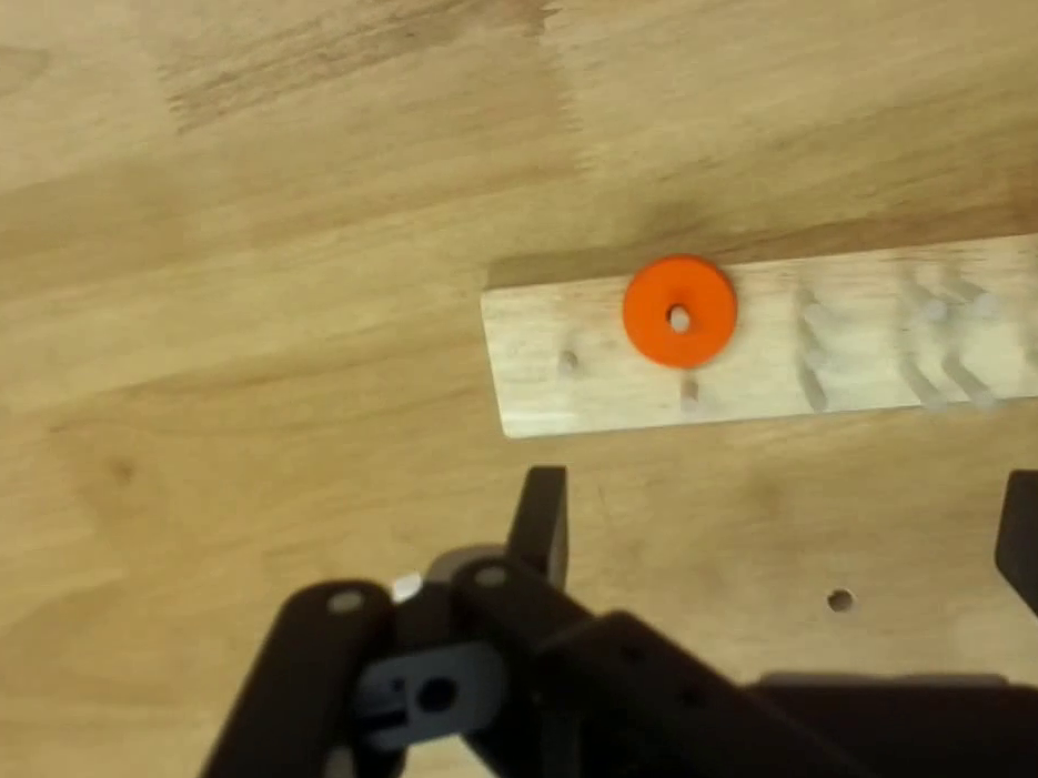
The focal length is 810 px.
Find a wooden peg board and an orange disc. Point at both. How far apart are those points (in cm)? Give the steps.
Wooden peg board: pixel (534, 403), depth ≈ 28.9 cm
Orange disc: pixel (698, 347), depth ≈ 26.4 cm
Difference in the image plane ≈ 5.9 cm
Depth difference = 28.9 - 26.4 = 2.5 cm
Straight-line distance = √(difference in the image plane² + depth difference²) = √(5.9² + 2.5²) = 6.4 cm
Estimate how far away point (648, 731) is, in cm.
8.0
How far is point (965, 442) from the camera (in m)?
0.29
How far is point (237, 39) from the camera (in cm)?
26.7
